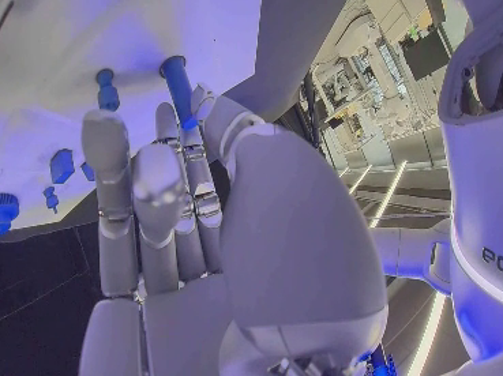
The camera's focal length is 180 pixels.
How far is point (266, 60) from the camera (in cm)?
23.0
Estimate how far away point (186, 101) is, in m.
0.122
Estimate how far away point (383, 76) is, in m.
2.193
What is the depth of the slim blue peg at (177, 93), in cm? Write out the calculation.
Physical size ~ 4.8 cm
Opposite edges: (170, 58), (186, 130)
Size in the image = sqrt((186 - 170)**2 + (130 - 58)**2) = 74 px
Distance from the camera = focal length * physical size / size in the image = 180 * 4.8 / 74 = 11.7 cm
